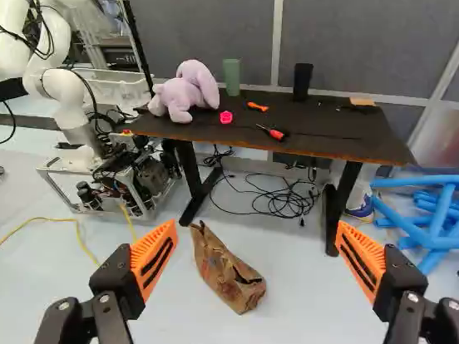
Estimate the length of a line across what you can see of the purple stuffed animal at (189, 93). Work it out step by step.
Real span ≈ 24.3 cm
Opposite edges: (168, 112), (212, 74)
Apparent span = √((212 - 168)² + (112 - 74)²) = 58 px
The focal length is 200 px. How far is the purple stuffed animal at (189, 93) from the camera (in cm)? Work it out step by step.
Distance from the camera = focal length · real span / apparent span = 200 · 24.3 / 58 = 83.8 cm
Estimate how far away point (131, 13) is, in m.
0.837
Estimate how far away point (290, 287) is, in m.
0.942
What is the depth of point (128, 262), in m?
0.122
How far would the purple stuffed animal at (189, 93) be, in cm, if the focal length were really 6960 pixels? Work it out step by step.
Distance from the camera = focal length · real span / apparent span = 6960 · 24.3 / 58 = 2916.0 cm
